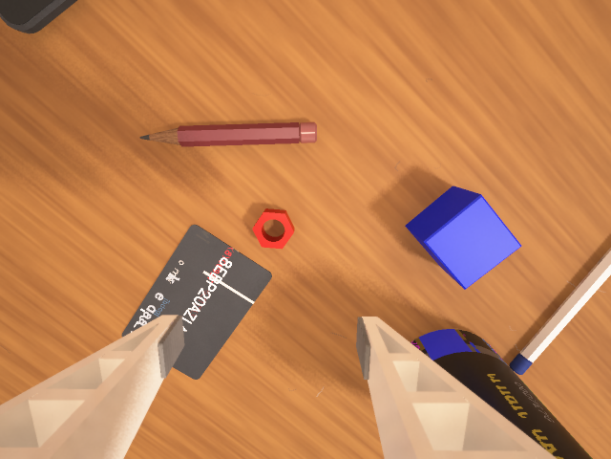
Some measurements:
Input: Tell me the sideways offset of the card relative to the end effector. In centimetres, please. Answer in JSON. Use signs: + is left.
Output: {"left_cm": 5}
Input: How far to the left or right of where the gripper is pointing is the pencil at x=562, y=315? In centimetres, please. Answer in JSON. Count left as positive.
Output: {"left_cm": -16}
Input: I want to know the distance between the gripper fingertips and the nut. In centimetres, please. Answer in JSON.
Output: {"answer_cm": 9}
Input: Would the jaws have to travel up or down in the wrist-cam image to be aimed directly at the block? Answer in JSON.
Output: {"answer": "up"}
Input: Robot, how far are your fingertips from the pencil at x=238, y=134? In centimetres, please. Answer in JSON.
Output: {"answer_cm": 11}
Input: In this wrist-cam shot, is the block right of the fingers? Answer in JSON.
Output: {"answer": true}
